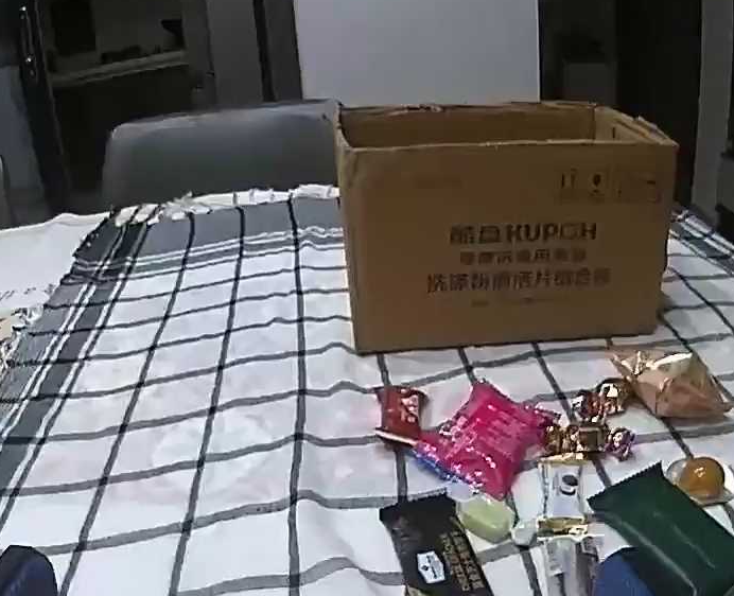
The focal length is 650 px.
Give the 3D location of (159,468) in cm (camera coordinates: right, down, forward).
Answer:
(-12.3, 10.0, 36.3)

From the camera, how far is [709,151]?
8.382 ft

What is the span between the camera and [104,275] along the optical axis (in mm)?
641

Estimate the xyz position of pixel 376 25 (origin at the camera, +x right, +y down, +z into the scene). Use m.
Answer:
(0.028, -0.655, 1.473)

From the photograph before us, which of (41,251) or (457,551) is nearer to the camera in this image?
(457,551)

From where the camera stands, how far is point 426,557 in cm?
28.5

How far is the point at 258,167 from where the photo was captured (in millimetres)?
895

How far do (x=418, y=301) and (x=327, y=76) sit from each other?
3.979 feet

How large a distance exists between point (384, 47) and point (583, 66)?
7.911 feet

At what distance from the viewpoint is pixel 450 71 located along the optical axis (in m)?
1.533

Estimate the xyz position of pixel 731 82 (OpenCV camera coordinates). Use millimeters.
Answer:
(1491, -915, 2277)

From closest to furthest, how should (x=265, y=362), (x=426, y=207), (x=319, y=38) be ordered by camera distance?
(x=426, y=207)
(x=265, y=362)
(x=319, y=38)

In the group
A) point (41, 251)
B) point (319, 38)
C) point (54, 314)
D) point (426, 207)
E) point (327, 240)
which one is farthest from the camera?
point (319, 38)

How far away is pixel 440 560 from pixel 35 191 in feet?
5.851

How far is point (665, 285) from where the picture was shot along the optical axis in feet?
1.786

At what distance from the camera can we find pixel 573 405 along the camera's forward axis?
15.66 inches

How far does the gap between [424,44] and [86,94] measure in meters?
2.510

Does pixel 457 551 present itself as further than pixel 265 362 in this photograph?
No

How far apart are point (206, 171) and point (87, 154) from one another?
2.935m

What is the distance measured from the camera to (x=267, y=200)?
2.698ft

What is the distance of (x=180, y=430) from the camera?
0.398m

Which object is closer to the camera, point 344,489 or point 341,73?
point 344,489

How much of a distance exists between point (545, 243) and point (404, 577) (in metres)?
0.245
